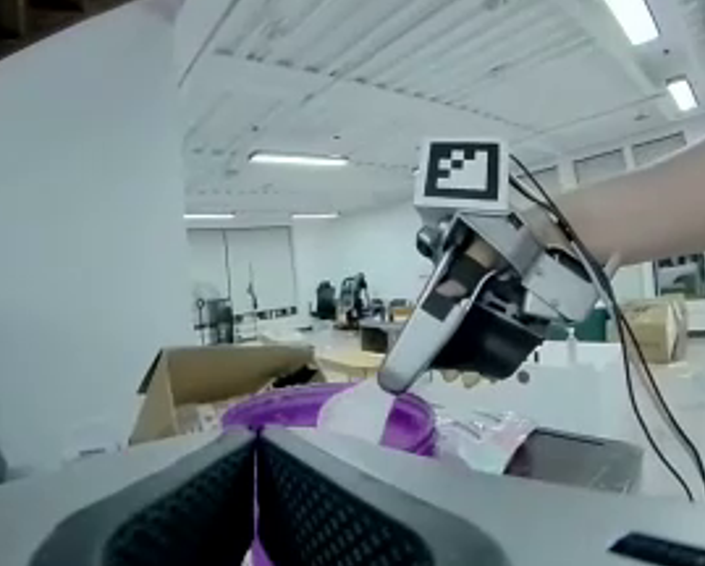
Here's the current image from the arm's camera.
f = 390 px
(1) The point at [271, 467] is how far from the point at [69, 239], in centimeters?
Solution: 160.5 cm
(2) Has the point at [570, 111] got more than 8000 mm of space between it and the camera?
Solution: no
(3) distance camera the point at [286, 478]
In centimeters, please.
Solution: Looks like 9.8 cm.
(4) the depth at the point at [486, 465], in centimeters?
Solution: 43.7 cm.
